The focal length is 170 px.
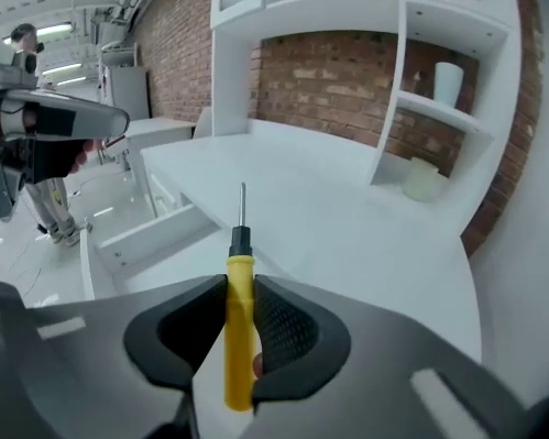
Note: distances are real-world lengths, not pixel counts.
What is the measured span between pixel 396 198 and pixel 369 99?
1.427 ft

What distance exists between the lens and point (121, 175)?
5.611 feet

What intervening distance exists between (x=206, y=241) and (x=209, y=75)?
1261 millimetres

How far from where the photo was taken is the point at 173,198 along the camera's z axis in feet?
1.338

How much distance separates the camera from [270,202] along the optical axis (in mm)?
316

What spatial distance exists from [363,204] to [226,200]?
0.298 metres

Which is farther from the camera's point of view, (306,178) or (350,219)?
(306,178)

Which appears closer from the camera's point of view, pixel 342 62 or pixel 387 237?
pixel 387 237

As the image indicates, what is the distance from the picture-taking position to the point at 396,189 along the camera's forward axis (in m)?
0.446

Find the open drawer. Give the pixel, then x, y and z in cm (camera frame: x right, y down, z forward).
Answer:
(153,233), at (-25.0, 3.6, 29.1)

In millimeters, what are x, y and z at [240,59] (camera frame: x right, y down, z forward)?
(-136, -776, 584)

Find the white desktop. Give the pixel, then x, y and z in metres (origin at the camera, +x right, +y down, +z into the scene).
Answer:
(332, 219), at (0.107, 0.001, 0.303)

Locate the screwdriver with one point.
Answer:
(238, 335)

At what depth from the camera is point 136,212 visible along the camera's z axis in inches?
50.43

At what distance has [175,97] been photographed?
1.228 m

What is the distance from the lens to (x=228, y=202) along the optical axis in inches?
11.71

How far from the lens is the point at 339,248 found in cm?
25.0

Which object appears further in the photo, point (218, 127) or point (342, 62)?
point (218, 127)

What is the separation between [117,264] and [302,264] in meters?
0.356

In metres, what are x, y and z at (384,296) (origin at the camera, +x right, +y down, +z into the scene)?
(0.143, 0.100, 0.194)
